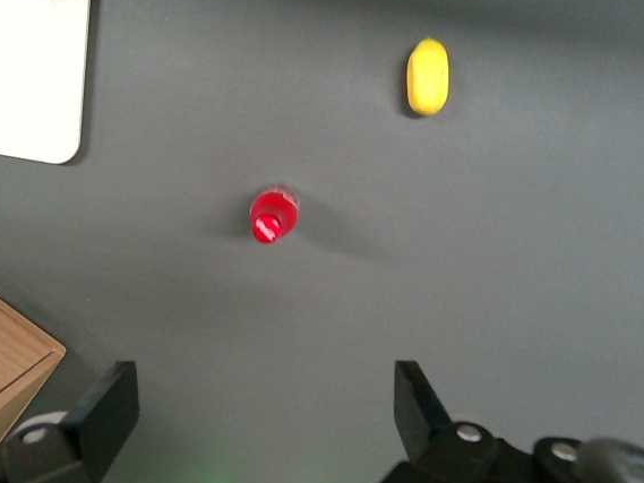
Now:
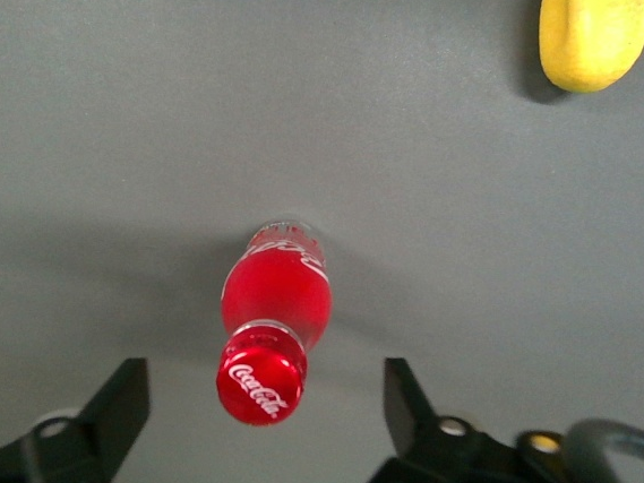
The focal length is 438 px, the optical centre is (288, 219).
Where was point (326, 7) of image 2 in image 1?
[297, 70]
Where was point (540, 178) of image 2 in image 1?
[413, 158]
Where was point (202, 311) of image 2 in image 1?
[234, 232]
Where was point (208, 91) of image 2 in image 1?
[236, 114]
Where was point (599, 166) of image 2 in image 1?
[444, 151]
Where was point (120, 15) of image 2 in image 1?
[190, 75]
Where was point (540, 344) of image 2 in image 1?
[417, 248]
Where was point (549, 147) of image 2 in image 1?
[417, 141]
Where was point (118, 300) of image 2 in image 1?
[189, 227]
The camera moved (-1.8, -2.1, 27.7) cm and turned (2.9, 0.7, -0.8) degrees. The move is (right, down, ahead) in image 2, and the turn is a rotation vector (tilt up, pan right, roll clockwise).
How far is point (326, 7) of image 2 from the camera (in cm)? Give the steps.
In image 1: (297, 70)
Lens distortion: small
With the camera's turn undone = (297, 70) rotated by (-2.9, -0.7, 0.8) degrees = (293, 94)
Shift in y = 94 - 7 = 87 px
Pixels from centre = 94 - 219 = -125 px
Depth = (focal length * move down - pixels from centre * move ahead) / shift = (438 * (-2.1) - (-125) * 27.7) / 87 = (-919.8 - (-3462.5)) / 87 = 2542.7 / 87 = 29.2 cm
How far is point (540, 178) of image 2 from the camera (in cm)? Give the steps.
In image 1: (413, 158)
Lens distortion: small
With the camera's turn undone = (413, 158) rotated by (-2.9, -0.7, 0.8) degrees = (407, 182)
Shift in x = 407 - 540 = -133 px
Pixels from centre = 407 - 288 = 119 px
Depth = (focal length * move right - pixels from centre * move ahead) / shift = (438 * (-1.8) - 119 * 27.7) / (-133) = (-788.4 - 3296.3) / (-133) = -4084.7 / (-133) = 30.7 cm
